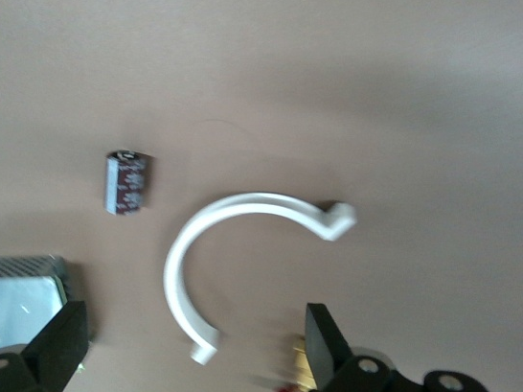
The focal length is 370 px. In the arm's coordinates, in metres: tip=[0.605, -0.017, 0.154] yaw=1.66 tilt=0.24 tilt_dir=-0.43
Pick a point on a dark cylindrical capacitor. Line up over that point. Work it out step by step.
Dark cylindrical capacitor: at (128, 182)
Spot straight below the gripper: (226, 211)
Gap right in the picture ~ -0.082 m
Gap up in the picture ~ 0.020 m
Picture right, in the arm's axes = (cos(yaw), sin(yaw)) = (cos(1.66), sin(1.66)) = (-0.089, 0.996)
Picture up, in the arm's axes = (-sin(yaw), cos(yaw)) = (-0.996, -0.089)
Move = gap right * picture right + gap up * picture up = -0.082 * (-0.089, 0.996) + 0.020 * (-0.996, -0.089) = (-0.013, -0.083) m
Goal = tip + move = (0.605, -0.017) + (-0.013, -0.083) = (0.592, -0.100) m
Distance to move = sqrt((-0.013)**2 + (-0.083)**2) = 0.084 m
Lined up already (within 0.02 m)? 0.084 >= 0.02, so no
